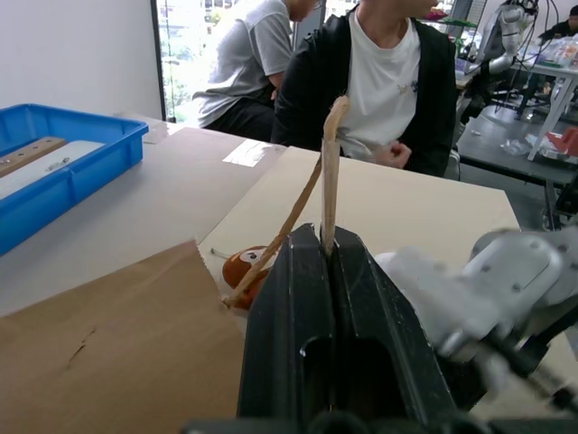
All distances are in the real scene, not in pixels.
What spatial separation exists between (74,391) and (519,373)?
29.9 centimetres

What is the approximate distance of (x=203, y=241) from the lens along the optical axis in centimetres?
43.7

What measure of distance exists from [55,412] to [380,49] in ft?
3.108

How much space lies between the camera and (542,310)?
201mm

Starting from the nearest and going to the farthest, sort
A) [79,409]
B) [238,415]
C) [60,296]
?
[238,415]
[79,409]
[60,296]

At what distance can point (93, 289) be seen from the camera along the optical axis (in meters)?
0.352

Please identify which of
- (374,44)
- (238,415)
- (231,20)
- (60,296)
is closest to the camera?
(238,415)

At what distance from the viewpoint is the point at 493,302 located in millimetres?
189

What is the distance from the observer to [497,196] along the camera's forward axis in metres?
0.602

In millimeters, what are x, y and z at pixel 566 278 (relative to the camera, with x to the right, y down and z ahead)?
(161, 35, 202)

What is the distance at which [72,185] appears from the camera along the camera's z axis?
0.460m

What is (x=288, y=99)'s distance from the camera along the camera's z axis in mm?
950

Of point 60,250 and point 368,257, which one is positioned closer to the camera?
point 368,257

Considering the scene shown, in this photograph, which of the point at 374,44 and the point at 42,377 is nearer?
the point at 42,377

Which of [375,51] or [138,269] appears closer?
[138,269]

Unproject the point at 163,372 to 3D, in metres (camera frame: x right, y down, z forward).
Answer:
(-0.099, 0.124, 0.280)

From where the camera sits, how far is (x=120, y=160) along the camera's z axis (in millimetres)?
552

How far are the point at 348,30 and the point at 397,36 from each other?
5.07 inches

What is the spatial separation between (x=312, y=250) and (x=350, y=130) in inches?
37.08

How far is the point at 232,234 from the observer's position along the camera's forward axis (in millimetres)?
455

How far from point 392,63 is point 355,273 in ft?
3.168

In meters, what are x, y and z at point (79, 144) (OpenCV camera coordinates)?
(-0.335, -0.118, 0.566)

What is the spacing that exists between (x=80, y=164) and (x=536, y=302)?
0.502 metres
